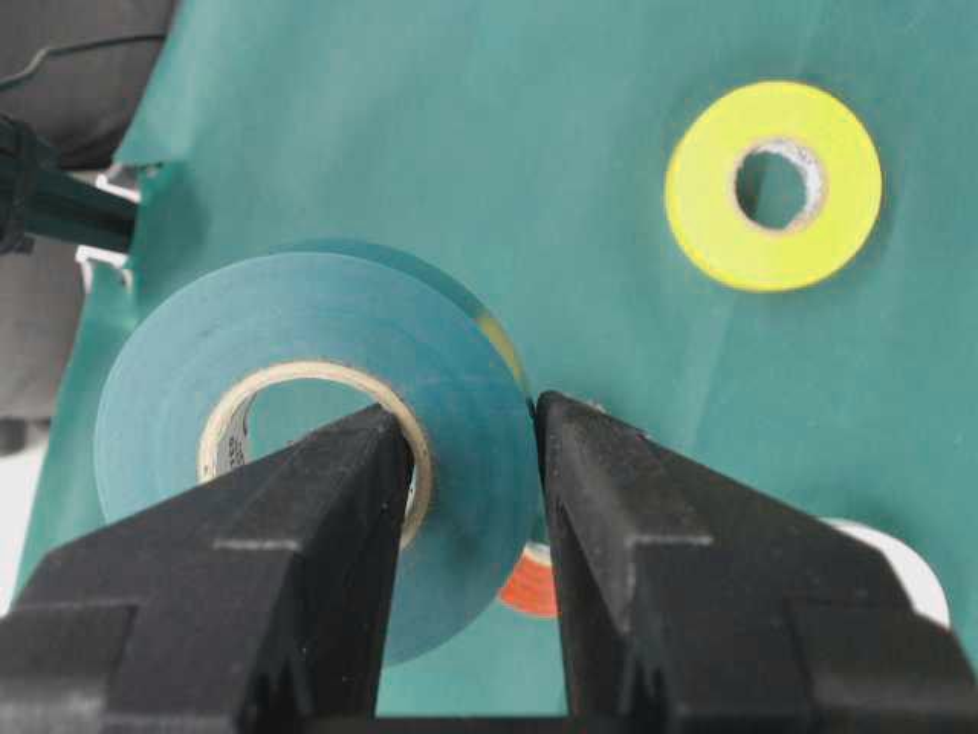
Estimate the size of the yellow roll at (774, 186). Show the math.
Actual size: about 7.3 cm
Edge pixels: (697, 264), (849, 112)
Size in the image = sqrt((849 - 697)^2 + (264 - 112)^2) = 215 px
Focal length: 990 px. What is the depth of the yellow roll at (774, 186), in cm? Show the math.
Distance = focal length * actual size / size in the image = 990 * 7.3 / 215 = 33.6 cm
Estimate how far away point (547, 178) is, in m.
0.365
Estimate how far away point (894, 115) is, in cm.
36.3
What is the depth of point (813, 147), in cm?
34.7
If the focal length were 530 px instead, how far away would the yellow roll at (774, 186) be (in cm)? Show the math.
Distance = focal length * actual size / size in the image = 530 * 7.3 / 215 = 18.0 cm
